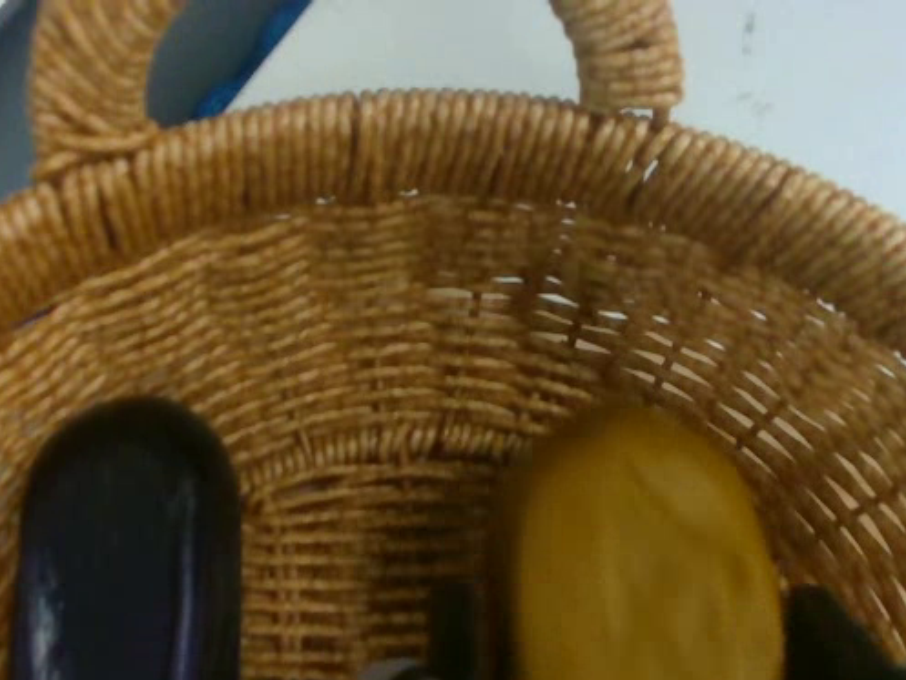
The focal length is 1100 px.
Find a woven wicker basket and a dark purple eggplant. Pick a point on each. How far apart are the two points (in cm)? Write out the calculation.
Woven wicker basket: pixel (411, 219), depth ≈ 21.8 cm
Dark purple eggplant: pixel (119, 622), depth ≈ 20.1 cm
Offset in the image plane ≈ 9.3 cm
Depth offset = 21.8 - 20.1 = 1.7 cm
Straight-line distance = sqrt(offset in the image plane^2 + depth offset^2) = sqrt(9.3^2 + 1.7^2) = 9.5 cm
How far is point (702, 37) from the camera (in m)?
0.302
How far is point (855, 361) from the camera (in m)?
0.212
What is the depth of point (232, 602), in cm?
21.2
